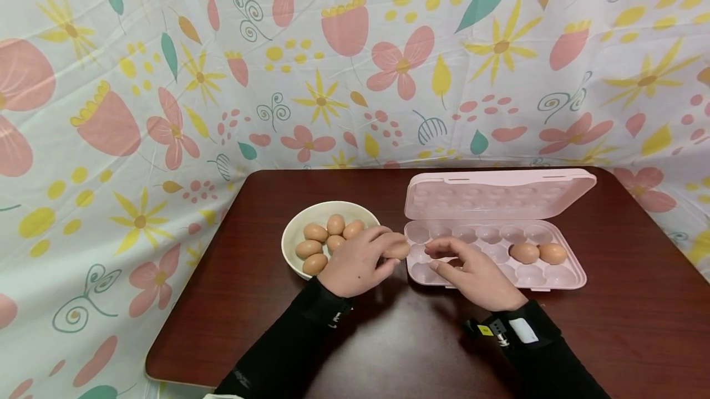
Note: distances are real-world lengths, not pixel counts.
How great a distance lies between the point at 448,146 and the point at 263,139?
0.50 meters

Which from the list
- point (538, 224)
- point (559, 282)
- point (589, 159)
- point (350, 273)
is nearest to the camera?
point (350, 273)

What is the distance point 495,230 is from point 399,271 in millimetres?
227

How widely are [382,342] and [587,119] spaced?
0.66 meters

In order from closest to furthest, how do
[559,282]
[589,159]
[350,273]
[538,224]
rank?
[350,273], [559,282], [538,224], [589,159]

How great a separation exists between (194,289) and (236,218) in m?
0.23

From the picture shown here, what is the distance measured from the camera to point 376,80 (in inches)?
21.73

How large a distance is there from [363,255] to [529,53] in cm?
48.8

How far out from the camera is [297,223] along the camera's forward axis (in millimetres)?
577

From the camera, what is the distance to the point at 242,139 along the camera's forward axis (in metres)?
0.75

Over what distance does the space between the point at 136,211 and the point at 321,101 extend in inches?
17.05

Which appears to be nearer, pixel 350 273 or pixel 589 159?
pixel 350 273

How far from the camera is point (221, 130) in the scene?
65.7 cm

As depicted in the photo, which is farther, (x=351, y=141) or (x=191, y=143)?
(x=351, y=141)

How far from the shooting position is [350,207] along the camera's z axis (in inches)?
23.15

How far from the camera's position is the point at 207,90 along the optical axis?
1.968ft

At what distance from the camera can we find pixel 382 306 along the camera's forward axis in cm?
50.7

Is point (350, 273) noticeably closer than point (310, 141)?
Yes

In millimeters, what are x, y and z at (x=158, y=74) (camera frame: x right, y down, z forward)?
(-319, -236, 448)

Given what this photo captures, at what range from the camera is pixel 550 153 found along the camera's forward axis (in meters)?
0.67

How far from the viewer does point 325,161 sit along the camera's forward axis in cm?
78.4

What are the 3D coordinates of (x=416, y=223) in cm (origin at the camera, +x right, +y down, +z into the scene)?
(15.6, 6.0, 58.2)

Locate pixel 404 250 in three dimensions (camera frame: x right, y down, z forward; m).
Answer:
(0.099, 0.094, 0.439)
